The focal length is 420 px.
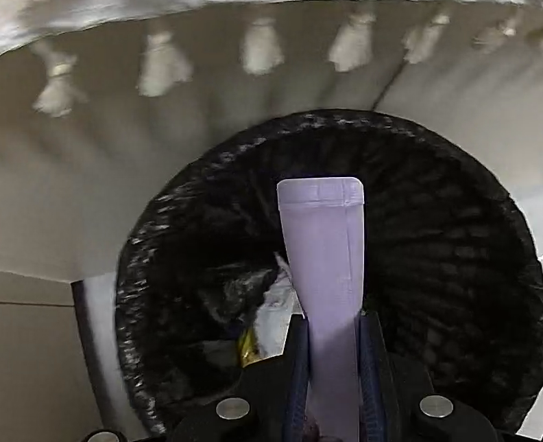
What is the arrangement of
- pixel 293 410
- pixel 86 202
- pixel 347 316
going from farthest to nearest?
pixel 86 202 → pixel 347 316 → pixel 293 410

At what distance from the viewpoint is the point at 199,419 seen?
77 mm

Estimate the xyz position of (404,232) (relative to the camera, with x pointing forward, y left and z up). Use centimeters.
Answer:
(36.2, -11.8, -1.0)

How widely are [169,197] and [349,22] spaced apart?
151mm

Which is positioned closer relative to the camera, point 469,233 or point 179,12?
point 179,12

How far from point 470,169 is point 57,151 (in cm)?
26.6

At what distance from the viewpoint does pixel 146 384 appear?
0.222m

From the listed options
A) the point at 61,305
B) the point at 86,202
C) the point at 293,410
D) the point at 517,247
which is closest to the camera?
the point at 293,410

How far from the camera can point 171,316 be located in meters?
0.257

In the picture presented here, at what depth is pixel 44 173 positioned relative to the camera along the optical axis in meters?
0.251

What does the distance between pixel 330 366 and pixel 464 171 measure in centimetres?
19.9

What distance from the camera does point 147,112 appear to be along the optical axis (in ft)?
0.710

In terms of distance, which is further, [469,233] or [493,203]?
[469,233]

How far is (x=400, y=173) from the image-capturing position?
0.976ft

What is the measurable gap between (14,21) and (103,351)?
844mm

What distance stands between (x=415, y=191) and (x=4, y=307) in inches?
20.49

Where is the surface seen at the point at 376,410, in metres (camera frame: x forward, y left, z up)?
(0.079, -0.021, -0.039)

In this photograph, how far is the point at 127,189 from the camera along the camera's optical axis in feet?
1.059

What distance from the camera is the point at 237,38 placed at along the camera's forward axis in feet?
0.405

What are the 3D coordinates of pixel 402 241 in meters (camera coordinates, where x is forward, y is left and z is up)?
(0.373, -0.119, -0.019)

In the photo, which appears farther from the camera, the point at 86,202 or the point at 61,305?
the point at 61,305

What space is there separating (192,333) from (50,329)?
0.458 m

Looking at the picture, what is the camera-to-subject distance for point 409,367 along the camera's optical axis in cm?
9.0
